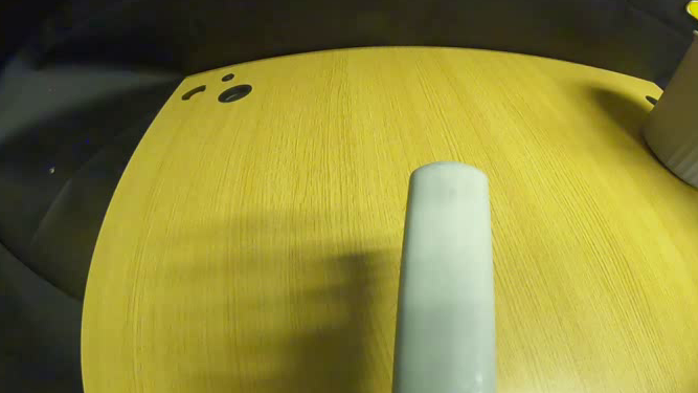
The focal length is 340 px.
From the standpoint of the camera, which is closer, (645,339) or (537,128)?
(645,339)

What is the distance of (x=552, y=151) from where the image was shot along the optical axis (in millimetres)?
342

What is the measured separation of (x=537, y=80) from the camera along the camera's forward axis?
0.465 metres

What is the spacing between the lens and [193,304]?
0.257 metres

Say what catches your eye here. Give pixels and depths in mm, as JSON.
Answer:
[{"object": "broom", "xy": [444, 315], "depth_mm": 100}, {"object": "tabletop", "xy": [273, 233], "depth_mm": 296}]

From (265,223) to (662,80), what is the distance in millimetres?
887

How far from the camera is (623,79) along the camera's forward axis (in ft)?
1.668

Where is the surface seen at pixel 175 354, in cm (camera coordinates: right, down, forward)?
(-15.8, 13.4, 22.8)

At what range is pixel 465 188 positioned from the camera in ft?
0.439

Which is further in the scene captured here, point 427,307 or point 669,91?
point 669,91

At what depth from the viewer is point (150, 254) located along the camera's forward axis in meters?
0.297

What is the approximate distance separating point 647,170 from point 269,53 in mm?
634

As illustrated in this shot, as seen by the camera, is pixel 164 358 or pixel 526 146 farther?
pixel 526 146

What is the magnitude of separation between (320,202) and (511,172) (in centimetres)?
19.7

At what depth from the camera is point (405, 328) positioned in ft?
0.337

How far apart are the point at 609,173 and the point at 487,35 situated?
1.176 ft

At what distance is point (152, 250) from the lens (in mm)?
299

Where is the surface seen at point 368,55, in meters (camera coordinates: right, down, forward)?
(0.017, -0.272, 0.523)
